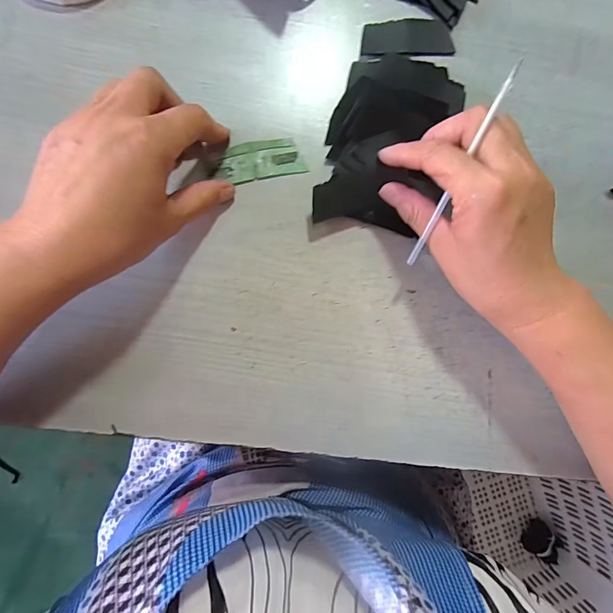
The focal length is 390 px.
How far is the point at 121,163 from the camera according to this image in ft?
0.654

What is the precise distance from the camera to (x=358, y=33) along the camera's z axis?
11.62 inches

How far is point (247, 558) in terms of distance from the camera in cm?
20.7

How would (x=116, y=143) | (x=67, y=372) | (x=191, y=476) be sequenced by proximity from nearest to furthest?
(x=116, y=143), (x=67, y=372), (x=191, y=476)

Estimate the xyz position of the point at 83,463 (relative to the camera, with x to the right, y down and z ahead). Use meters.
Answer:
(-0.559, 0.393, 0.998)

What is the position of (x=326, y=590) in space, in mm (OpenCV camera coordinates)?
(11, 147, 206)

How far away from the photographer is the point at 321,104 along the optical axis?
290 mm

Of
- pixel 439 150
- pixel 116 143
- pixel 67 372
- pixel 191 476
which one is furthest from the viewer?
pixel 191 476

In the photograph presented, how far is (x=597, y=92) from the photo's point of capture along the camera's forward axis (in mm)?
313

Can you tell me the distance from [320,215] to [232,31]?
154mm

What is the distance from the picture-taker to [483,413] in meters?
0.293

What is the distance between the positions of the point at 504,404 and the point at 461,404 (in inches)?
1.37

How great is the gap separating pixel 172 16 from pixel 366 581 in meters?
0.381

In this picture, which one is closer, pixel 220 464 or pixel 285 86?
pixel 285 86

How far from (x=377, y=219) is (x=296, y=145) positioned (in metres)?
0.081

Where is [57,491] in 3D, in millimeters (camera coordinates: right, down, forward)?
(-597, 444, 956)

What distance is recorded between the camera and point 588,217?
30.9 centimetres

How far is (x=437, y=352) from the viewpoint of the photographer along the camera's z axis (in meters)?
0.293

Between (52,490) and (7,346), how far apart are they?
0.968 metres

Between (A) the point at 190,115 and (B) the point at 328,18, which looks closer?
(A) the point at 190,115

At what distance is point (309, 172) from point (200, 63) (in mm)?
112

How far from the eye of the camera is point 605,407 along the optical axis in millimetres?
232
